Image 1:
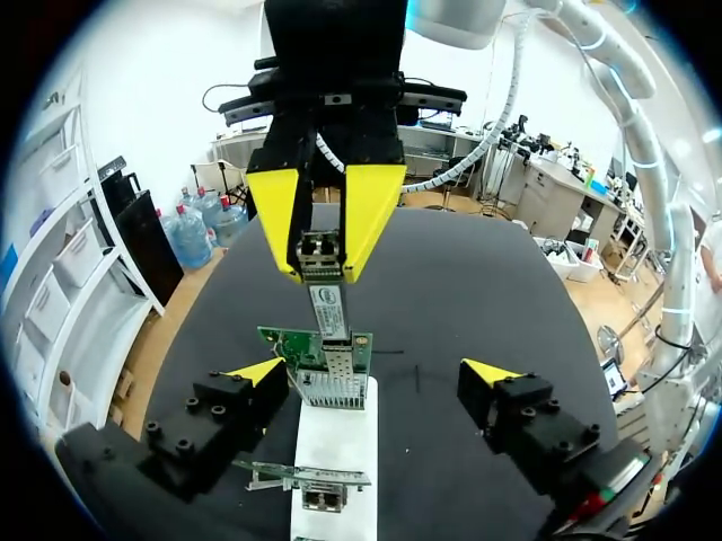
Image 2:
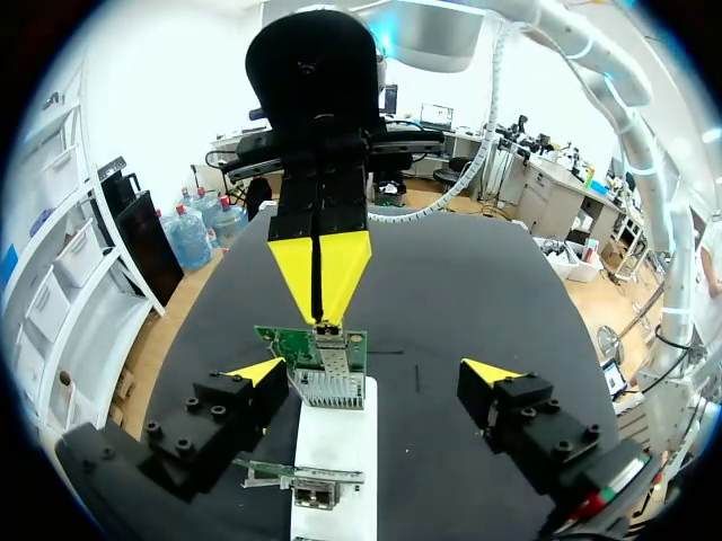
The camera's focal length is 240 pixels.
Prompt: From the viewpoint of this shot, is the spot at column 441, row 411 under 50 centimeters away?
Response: Yep.

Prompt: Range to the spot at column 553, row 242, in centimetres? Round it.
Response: It's roughly 154 centimeters from the lens.

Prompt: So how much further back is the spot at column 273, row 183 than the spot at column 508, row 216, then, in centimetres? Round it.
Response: Around 55 centimeters deeper.

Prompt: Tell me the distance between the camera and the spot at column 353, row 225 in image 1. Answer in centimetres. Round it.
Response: Around 7 centimeters.

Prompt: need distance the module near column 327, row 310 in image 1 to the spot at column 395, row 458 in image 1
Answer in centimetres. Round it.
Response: It's about 20 centimeters.

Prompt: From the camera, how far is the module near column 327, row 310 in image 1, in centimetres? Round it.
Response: Close to 9 centimeters.

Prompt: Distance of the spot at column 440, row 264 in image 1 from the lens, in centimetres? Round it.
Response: About 41 centimeters.

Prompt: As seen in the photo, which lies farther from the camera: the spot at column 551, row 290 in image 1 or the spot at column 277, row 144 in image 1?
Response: The spot at column 551, row 290 in image 1 is further away.

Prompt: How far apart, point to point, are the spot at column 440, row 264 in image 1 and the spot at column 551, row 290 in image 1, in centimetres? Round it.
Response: I get 24 centimeters.

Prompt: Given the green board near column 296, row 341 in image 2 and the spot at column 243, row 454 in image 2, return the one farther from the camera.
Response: the spot at column 243, row 454 in image 2

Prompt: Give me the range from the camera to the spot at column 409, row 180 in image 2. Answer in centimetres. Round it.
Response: It's roughly 262 centimeters from the lens.

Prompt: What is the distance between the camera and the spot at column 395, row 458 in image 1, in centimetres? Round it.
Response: It's about 19 centimeters away.

